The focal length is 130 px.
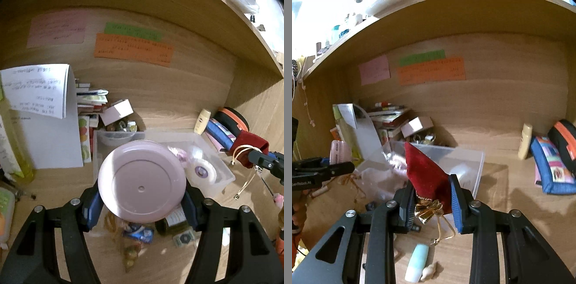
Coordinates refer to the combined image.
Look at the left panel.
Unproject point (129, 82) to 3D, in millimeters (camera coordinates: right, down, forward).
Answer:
(-33, -156, 328)

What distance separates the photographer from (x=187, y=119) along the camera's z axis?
0.478 metres

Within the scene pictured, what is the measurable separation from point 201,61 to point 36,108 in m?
0.450

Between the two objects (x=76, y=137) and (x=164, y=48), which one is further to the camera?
(x=164, y=48)

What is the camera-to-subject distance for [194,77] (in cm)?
37.9

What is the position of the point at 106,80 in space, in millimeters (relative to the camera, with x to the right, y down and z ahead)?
(-89, -154, 303)

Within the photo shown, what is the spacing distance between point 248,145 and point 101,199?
0.199 meters

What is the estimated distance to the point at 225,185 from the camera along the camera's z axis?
22.0 centimetres

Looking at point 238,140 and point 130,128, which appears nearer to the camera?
point 238,140

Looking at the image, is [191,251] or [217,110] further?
[217,110]

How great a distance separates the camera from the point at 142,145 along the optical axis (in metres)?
0.085

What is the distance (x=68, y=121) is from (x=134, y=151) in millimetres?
174

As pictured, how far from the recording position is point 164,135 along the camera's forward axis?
0.993ft

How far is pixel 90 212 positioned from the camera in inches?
2.74

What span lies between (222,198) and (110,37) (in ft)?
1.523

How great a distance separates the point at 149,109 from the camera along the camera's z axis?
0.401 meters

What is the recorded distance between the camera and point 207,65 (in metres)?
0.360

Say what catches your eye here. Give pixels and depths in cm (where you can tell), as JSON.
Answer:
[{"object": "purple label", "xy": [202, 171], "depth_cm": 23.2}, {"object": "pink round lid", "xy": [142, 181], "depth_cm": 8.3}, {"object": "dark green bottle", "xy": [173, 225], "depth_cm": 16.8}, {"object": "clear plastic bin", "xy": [219, 185]}]
